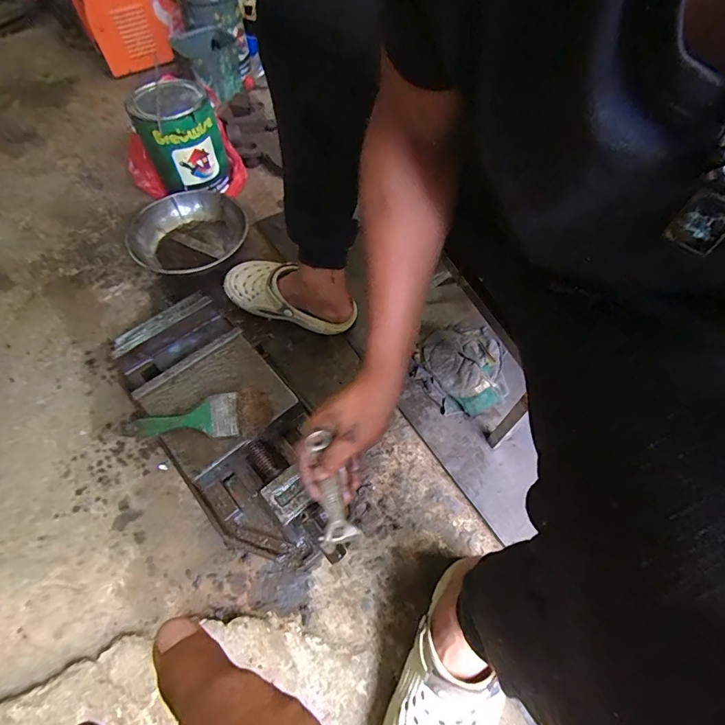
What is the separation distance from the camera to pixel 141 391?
0.607 m

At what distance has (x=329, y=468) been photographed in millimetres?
372

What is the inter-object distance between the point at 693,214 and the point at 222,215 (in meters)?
0.984

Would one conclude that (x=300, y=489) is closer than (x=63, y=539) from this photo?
Yes

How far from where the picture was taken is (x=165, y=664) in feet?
0.481

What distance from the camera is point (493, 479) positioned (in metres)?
0.644

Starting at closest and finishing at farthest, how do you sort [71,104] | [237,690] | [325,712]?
[237,690], [325,712], [71,104]

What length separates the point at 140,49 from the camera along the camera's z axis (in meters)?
1.385

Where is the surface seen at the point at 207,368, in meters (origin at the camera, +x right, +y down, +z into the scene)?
(-0.237, 0.009, 0.625)

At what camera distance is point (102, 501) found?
2.149 feet

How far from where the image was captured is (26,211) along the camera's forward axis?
1095mm

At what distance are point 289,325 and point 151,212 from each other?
0.448 metres

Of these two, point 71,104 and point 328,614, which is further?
point 71,104

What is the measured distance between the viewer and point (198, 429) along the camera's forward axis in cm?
56.1

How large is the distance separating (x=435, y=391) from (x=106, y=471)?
57.0 cm

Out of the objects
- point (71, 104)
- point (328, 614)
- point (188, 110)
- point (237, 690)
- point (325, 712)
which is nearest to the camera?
point (237, 690)

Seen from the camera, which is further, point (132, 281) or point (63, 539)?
point (132, 281)

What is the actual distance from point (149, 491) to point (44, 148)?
1.237 meters

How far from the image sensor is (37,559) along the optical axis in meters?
0.618

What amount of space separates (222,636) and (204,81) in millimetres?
1326

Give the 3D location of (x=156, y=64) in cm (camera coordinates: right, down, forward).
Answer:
(-75.8, -109.7, 150.4)

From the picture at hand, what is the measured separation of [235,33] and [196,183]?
0.576 meters

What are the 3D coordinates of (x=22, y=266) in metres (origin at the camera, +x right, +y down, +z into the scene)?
(-0.815, -0.230, 0.979)
